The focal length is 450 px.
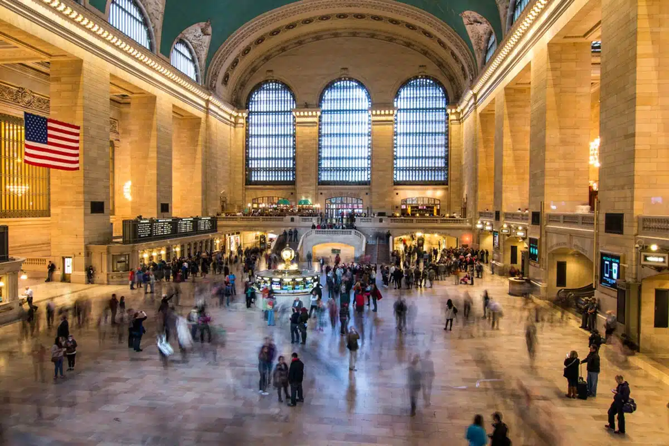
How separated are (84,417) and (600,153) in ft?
50.1

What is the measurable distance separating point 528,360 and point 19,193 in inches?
1061

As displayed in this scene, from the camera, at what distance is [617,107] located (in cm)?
1315

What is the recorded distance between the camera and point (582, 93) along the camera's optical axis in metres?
18.8

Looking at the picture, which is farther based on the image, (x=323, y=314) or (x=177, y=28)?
(x=177, y=28)

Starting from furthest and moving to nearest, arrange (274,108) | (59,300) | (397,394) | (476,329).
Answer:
1. (274,108)
2. (59,300)
3. (476,329)
4. (397,394)

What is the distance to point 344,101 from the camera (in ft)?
142

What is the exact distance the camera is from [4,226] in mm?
14109

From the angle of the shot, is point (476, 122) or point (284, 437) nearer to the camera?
point (284, 437)

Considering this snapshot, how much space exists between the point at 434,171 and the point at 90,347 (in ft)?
118

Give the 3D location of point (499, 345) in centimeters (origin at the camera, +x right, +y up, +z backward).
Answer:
(437, -324, -1199)

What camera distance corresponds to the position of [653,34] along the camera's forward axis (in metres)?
12.1

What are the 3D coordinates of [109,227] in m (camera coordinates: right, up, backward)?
(-11.37, -0.24, -22.91)

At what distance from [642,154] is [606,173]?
155cm

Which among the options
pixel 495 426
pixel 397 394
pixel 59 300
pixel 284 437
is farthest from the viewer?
pixel 59 300

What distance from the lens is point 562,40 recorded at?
725 inches

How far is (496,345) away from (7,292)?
47.9 ft

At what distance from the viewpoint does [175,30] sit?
29.2 metres

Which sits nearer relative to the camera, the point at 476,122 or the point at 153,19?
the point at 153,19

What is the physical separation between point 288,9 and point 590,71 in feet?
82.3

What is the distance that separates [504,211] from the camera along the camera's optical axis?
25.1 meters

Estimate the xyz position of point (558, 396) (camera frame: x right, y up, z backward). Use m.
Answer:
(4.32, -3.34, -8.74)

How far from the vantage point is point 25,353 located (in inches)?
432
